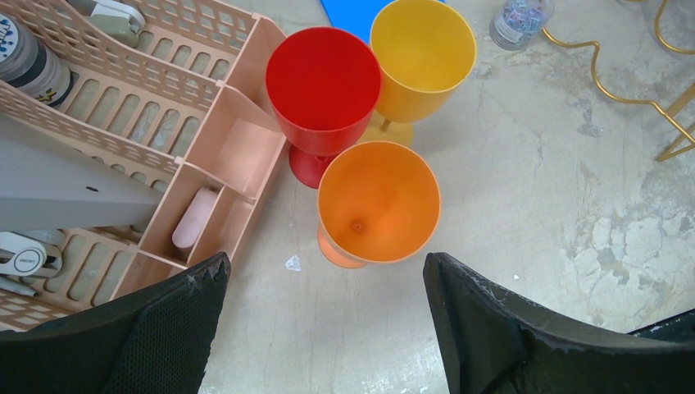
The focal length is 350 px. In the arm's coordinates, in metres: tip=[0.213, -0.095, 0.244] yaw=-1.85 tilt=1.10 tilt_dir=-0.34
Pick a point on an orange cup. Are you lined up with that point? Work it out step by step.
Orange cup: pixel (379, 197)
Spot straight below the gripper: (320, 281)
Gap right in the image ≈ 0.048 m
Gap up in the image ≈ 0.068 m
Image right, in the arm's axes = (cos(yaw), sin(yaw)) = (cos(-1.85), sin(-1.85)) = (-0.276, -0.961)
Image up, in the arm's axes = (-sin(yaw), cos(yaw)) = (0.961, -0.276)
Move = gap right · image right + gap up · image up = 0.048 · (-0.276, -0.961) + 0.068 · (0.961, -0.276) = (0.052, -0.065) m
New position = tip + move = (0.213, -0.095) + (0.052, -0.065) = (0.265, -0.160) m
Length of the move = √(0.052² + (-0.065)²) = 0.083 m
Lined up (within 0.02 m)? 0.083 ≥ 0.02, so no
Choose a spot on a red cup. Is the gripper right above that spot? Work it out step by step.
Red cup: pixel (322, 73)
Spot straight below the gripper: (320, 281)
Gap right in the image ≈ -0.005 m
Gap up in the image ≈ 0.153 m
Image right, in the arm's axes = (cos(yaw), sin(yaw)) = (cos(-1.85), sin(-1.85)) = (-0.276, -0.961)
Image up, in the arm's axes = (-sin(yaw), cos(yaw)) = (0.961, -0.276)
Move = gap right · image right + gap up · image up = -0.005 · (-0.276, -0.961) + 0.153 · (0.961, -0.276) = (0.148, -0.037) m
New position = tip + move = (0.213, -0.095) + (0.148, -0.037) = (0.361, -0.132) m
Length of the move = √(0.148² + (-0.037)²) = 0.153 m
Lined up (within 0.02 m)? 0.153 ≥ 0.02, so no
